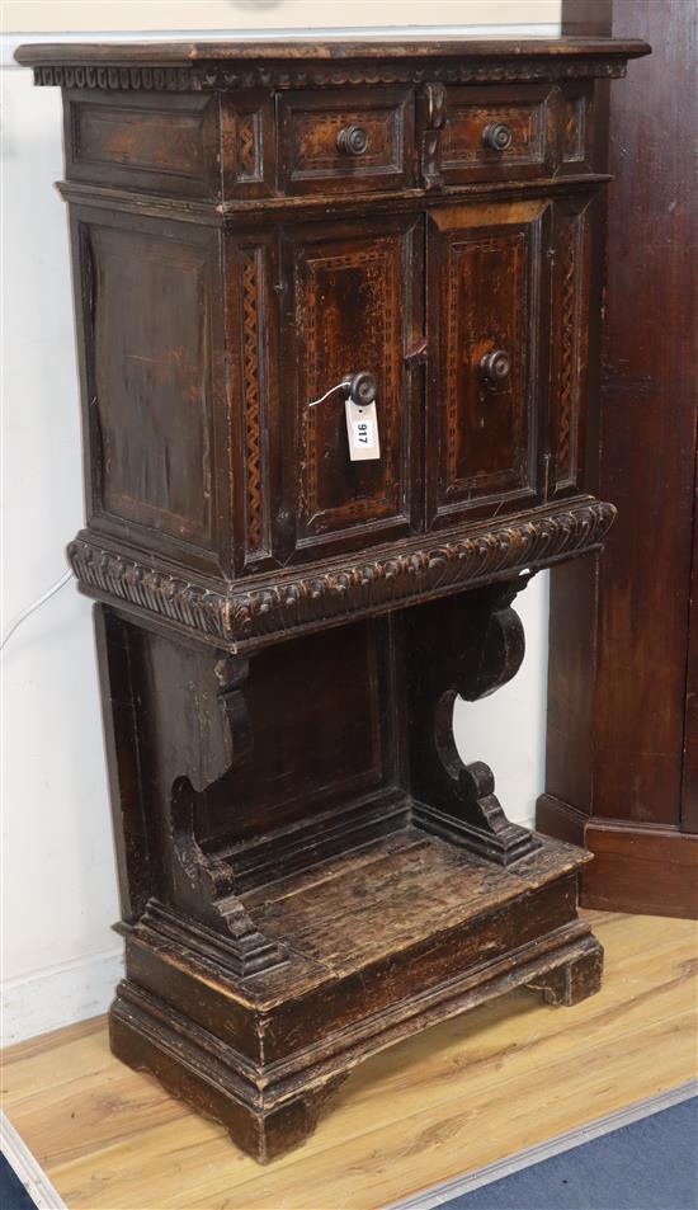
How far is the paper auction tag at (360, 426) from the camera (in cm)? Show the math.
Opposite edges: (350, 398), (356, 462)
Real span ≈ 9.0 cm
Span in pixels = √((356 - 350)² + (462 - 398)²) = 64 px
Focal length ≈ 1590 px
Depth = focal length × real span / span in pixels = 1590 × 9.0 / 64 = 223.6 cm
